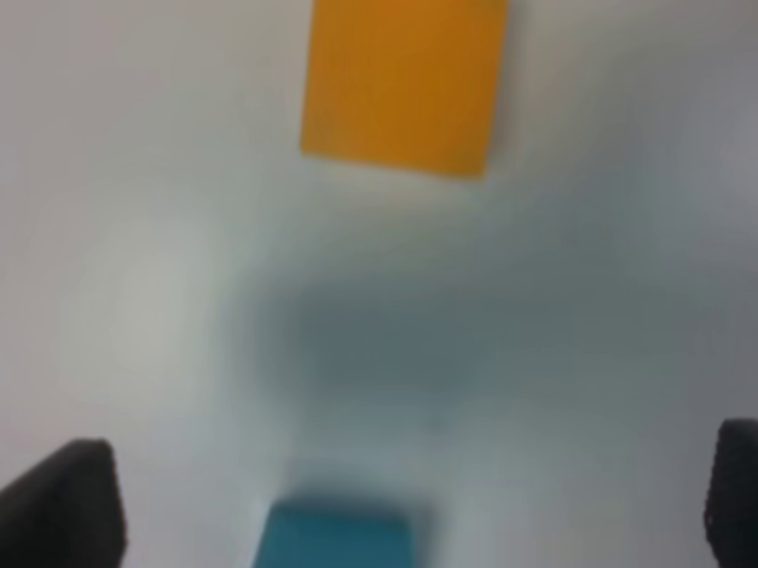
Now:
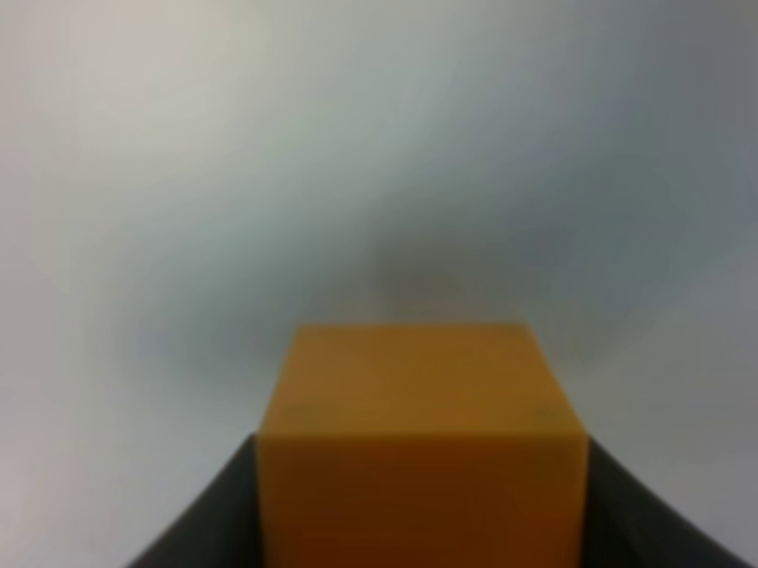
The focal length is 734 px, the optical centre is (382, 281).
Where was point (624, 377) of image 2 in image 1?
[496, 191]
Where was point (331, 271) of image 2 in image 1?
[254, 175]
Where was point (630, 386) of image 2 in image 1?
[504, 196]
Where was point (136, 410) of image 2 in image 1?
[144, 329]
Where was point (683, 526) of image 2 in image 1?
on the gripper
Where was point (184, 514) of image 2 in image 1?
on the gripper
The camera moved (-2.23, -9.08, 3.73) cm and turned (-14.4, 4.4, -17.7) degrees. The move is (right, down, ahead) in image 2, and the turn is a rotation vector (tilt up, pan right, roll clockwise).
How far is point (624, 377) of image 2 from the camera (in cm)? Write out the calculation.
Same point in image 1: (496, 191)
Lens distortion: small
Corrected for the turn = (496, 191) rotated by (14.4, -4.4, 17.7) degrees = (497, 32)
Parallax in y = 32 − 377 = -345 px
Pixels from centre = 32 − 281 = -249 px
Depth = (focal length × move down − pixels from centre × move ahead) / parallax = (734 × (-9.08) − (-249) × 3.73) / (-345) = (-6664.72 − (-928.77)) / (-345) = -5735.95 / (-345) = 16.6 cm
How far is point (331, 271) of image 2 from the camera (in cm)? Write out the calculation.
Same point in image 1: (254, 175)
Lens distortion: small
Corrected for the turn = (254, 175) rotated by (14.4, -4.4, 17.7) degrees = (255, -73)
Parallax in y = -73 − 271 = -344 px
Pixels from centre = -73 − 281 = -354 px
Depth = (focal length × move down − pixels from centre × move ahead) / parallax = (734 × (-9.08) − (-354) × 3.73) / (-344) = (-6664.72 − (-1320.42)) / (-344) = -5344.3 / (-344) = 15.5 cm
